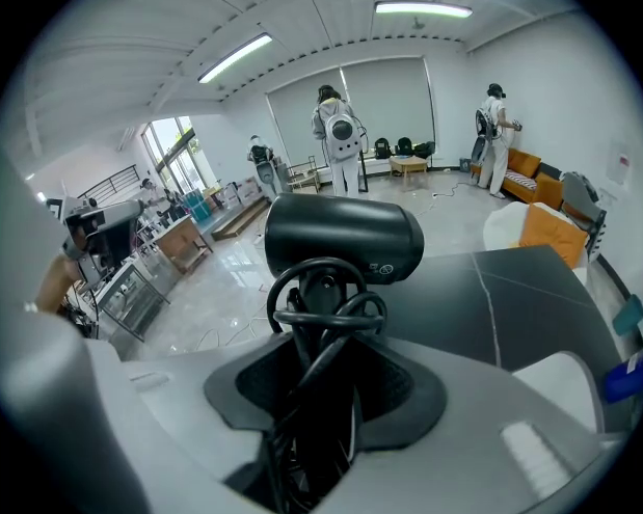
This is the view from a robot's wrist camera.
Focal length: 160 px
The camera depth at point 382,158 is 3.0 meters.
Comparing point 193,239 with point 455,251, the object at greater depth is point 193,239.
Looking at point 298,160 and point 394,166, the camera sits closer to point 394,166.
The camera is separated from point 244,203 by 3.7 meters.
Between point 382,158 and point 394,166, the distance is 0.9 meters.
